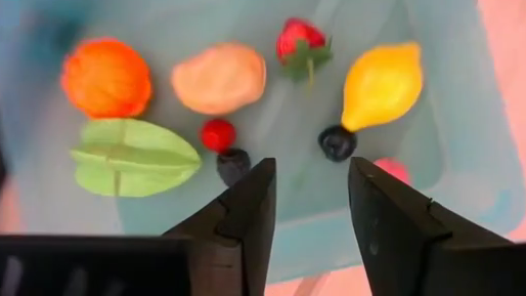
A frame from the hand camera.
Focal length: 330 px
<question>Which should be considered farther from the gripper's fingertips, the green star-shaped slice or the yellow lemon?</question>
<answer>green star-shaped slice</answer>
<question>The gripper should line up with the teal tupperware; which way should it move sideways?</question>
<answer>right</answer>
<question>After the gripper moves 8.2 cm in its pointing direction, are the fingertips beyond the point level with the teal tupperware?</question>
<answer>No.</answer>
<question>right or left: which way should the orange fruit at (105, 78) be moved, in this photo, to come into line with the gripper?</question>
<answer>right</answer>
<question>From what you can see on screen, is the yellow lemon up or down from the strawberry at (302, 41)?</question>
<answer>down</answer>
<question>Locate the strawberry at (302, 41) first; is the orange fruit at (105, 78) on its left or right side in the image?</question>
<answer>left</answer>
<question>which way does the green star-shaped slice move in the image to get to the orange fruit at (105, 78), up or down?</question>
<answer>up</answer>
<question>Would the fingertips move past the strawberry at (302, 41) with the gripper advancing 7 cm?</question>
<answer>No.</answer>
